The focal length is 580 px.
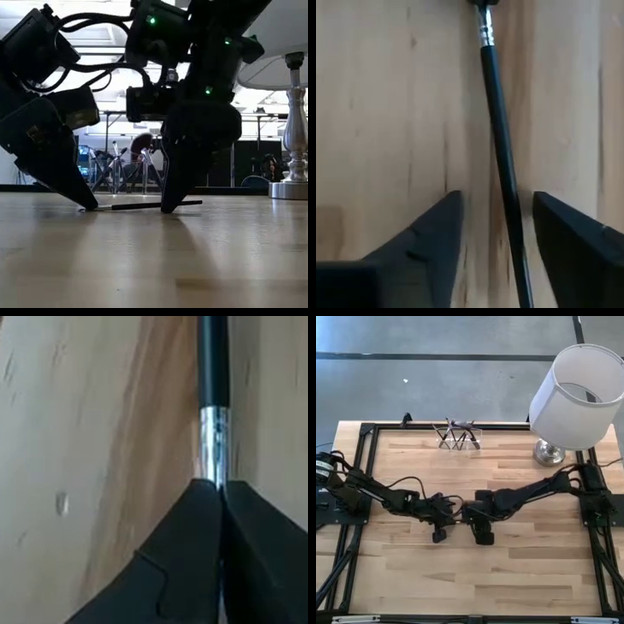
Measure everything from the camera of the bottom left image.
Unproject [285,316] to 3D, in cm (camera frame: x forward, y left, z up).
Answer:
(10.9, -2.5, 3.0)

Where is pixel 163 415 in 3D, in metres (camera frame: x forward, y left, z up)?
(0.100, -0.002, 0.010)

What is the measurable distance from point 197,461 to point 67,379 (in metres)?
0.026

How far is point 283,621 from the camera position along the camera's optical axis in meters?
0.067

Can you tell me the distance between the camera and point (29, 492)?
0.307ft

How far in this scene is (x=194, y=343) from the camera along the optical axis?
10.4cm

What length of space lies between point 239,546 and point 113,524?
2.1cm

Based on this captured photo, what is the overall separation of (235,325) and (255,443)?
23mm

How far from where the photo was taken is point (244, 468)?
0.101 m

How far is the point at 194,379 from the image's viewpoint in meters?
0.103

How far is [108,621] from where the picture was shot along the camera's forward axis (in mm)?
60

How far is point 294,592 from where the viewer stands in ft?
0.220

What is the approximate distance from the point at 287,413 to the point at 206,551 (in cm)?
3.8

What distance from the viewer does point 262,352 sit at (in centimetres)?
10.6

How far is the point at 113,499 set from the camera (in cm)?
9.6

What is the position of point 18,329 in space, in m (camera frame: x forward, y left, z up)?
(0.099, 0.023, 0.024)

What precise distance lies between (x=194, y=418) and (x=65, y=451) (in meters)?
0.023
